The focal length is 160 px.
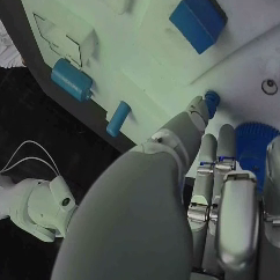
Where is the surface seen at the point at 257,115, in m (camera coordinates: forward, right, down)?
(0.103, 0.092, -0.021)

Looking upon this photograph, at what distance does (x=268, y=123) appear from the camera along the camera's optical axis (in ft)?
0.325

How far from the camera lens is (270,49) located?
0.212ft

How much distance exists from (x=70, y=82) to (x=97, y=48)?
0.082 metres

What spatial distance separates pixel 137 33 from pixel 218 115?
9.3cm

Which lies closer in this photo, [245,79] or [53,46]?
[245,79]

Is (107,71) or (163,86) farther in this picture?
(107,71)

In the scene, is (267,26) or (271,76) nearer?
(267,26)

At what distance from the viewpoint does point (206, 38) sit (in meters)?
0.066

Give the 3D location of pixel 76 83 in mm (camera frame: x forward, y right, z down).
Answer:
(230, -96, -70)

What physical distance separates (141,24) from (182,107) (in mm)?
82

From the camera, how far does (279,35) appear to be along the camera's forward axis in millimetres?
56

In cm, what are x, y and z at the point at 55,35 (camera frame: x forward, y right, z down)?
(16.0, -9.8, -9.8)

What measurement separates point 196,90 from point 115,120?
0.362 ft

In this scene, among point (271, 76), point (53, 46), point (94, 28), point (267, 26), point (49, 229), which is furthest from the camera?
point (49, 229)

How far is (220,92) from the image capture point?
0.117 m

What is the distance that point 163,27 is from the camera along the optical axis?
0.321ft

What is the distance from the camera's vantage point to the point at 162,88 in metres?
0.162

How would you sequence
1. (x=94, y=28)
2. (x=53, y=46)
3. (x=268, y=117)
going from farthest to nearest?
(x=53, y=46)
(x=94, y=28)
(x=268, y=117)

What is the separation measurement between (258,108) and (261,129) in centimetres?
1.6

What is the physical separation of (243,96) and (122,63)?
12.5cm

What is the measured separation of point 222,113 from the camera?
0.431ft

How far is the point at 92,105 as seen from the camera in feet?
1.220
